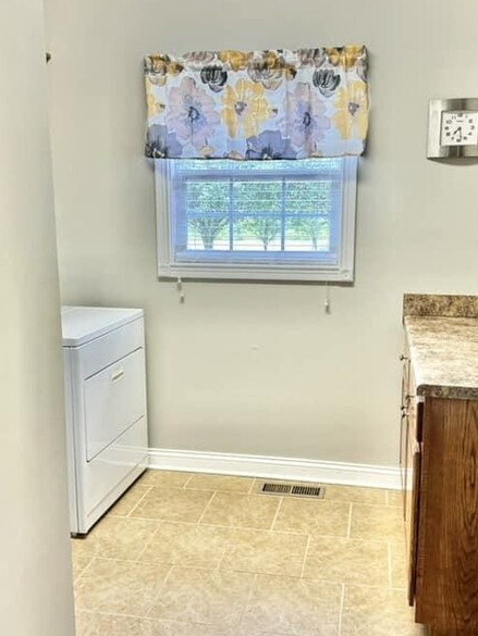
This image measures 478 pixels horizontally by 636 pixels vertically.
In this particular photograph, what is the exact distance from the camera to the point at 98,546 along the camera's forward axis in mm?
2642

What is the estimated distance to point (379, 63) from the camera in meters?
2.84

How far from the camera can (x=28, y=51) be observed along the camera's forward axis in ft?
4.07

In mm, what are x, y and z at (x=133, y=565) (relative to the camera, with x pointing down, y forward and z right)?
(987, 2493, -419)

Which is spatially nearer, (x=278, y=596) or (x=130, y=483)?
(x=278, y=596)

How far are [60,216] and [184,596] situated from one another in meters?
1.99

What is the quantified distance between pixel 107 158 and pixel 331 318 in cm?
139

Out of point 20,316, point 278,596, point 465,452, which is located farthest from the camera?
point 278,596

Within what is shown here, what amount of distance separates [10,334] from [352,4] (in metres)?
2.38

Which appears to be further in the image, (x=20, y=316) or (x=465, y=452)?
(x=465, y=452)

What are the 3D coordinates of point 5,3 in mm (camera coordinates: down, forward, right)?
(-578, 1159, -428)

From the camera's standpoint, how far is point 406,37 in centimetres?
281

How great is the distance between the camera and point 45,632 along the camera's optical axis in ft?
4.52

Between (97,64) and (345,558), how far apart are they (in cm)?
258

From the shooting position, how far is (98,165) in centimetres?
322

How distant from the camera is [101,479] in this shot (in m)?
2.84

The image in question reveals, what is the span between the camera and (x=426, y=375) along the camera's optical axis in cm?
193

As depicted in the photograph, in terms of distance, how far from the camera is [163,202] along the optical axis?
3.14 m

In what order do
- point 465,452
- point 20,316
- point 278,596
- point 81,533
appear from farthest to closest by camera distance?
point 81,533 > point 278,596 > point 465,452 > point 20,316

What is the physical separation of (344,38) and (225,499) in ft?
7.35

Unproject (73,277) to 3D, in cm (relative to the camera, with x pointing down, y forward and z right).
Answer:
(-21, 336, -88)

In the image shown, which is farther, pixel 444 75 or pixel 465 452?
pixel 444 75

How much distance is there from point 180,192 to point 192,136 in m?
0.29
